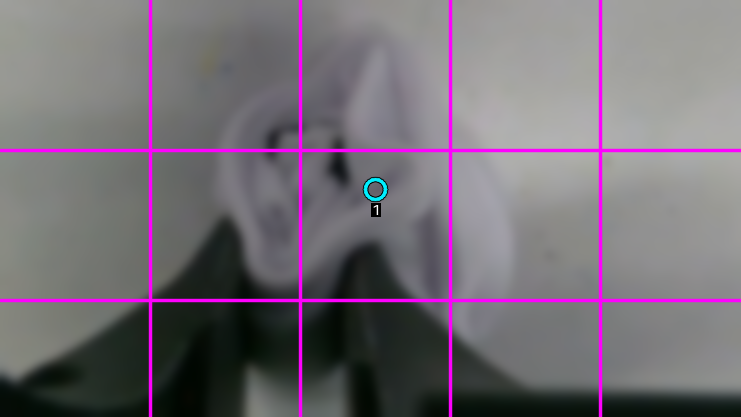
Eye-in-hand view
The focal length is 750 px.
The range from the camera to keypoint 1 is 5.3 in.
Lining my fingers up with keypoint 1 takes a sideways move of 0.5 in right.
